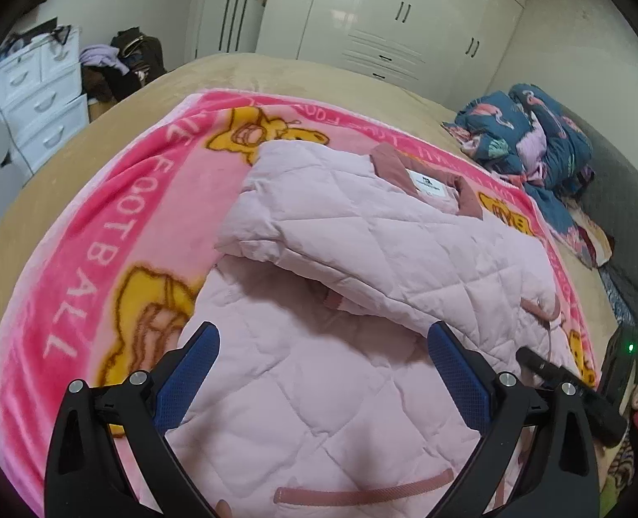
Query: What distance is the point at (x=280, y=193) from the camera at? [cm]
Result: 22.5
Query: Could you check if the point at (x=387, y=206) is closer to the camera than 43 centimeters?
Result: yes
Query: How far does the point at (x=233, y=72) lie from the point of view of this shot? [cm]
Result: 74.1
